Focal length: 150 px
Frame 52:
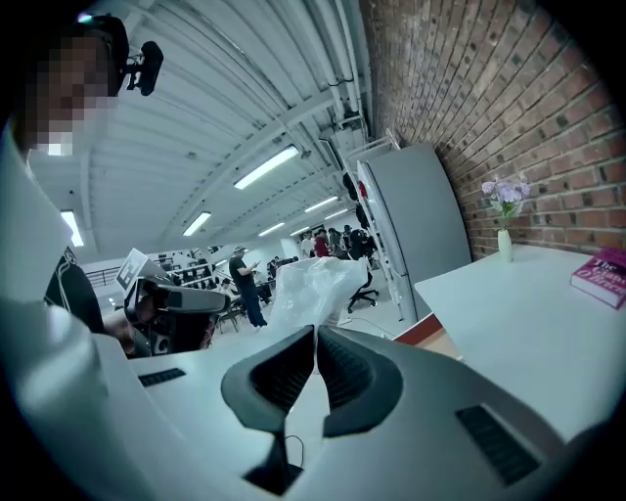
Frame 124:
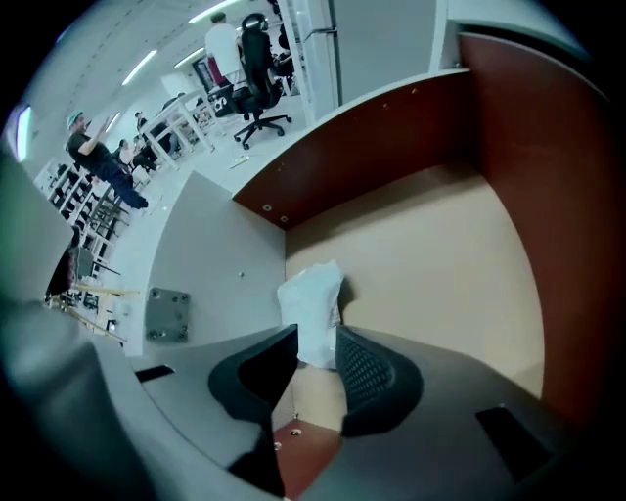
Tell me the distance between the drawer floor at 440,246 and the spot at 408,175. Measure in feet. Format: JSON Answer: {"value_ft": 0.3}
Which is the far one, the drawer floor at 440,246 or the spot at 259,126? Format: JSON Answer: {"value": "spot at 259,126"}
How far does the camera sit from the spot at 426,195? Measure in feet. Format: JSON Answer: {"value_ft": 0.5}
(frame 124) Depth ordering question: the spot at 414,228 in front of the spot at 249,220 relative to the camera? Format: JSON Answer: {"value": true}
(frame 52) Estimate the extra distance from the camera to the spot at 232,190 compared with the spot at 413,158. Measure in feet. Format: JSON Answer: {"value_ft": 6.8}
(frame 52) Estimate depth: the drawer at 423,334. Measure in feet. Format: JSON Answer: {"value_ft": 1.9}
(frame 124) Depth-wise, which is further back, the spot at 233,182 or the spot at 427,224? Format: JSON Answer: {"value": "spot at 233,182"}
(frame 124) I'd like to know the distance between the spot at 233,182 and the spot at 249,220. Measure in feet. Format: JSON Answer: {"value_ft": 4.0}
